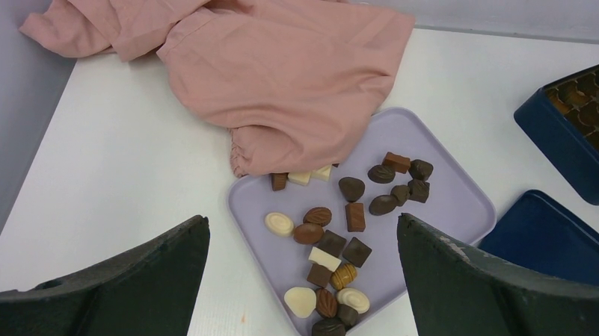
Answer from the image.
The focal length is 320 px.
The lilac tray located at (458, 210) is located 350 mm from the end effector's fingertips.
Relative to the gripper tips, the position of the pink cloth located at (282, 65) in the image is higher.
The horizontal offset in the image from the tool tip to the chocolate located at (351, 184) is 59 mm right.
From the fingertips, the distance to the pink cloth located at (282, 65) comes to 355 mm.
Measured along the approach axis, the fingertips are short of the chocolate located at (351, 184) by 175 mm.
